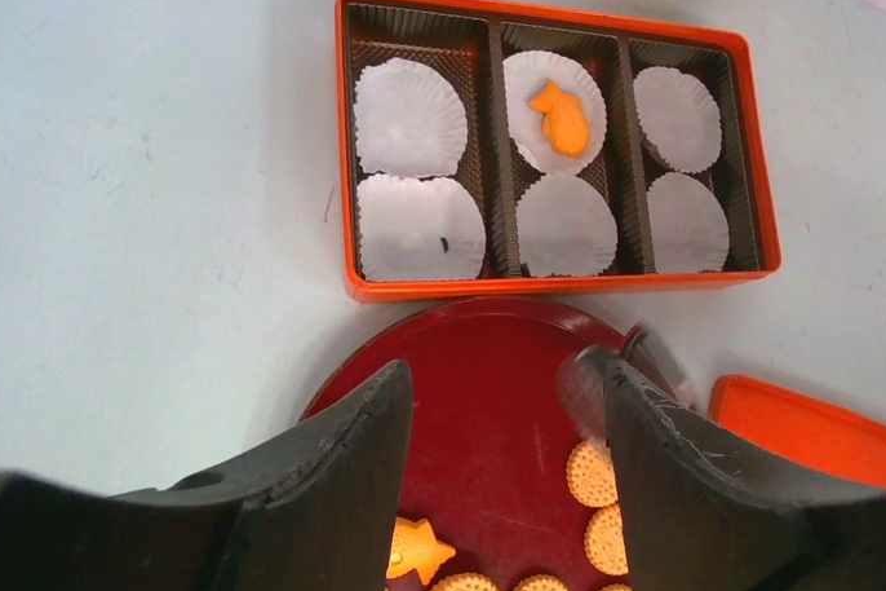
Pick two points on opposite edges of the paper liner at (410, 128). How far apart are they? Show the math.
Physical size: about 8.5 cm
Opposite edges: (410, 61), (410, 175)
Size in the image = 175 - 61 = 114 px
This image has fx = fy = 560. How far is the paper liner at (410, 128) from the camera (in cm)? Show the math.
Depth = focal length * physical size / size in the image = 560 * 8.5 / 114 = 41.8 cm
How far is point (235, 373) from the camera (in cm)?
34.9
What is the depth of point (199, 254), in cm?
35.2
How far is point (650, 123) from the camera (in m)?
0.458
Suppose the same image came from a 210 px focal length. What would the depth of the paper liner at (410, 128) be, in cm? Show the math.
Depth = focal length * physical size / size in the image = 210 * 8.5 / 114 = 15.7 cm
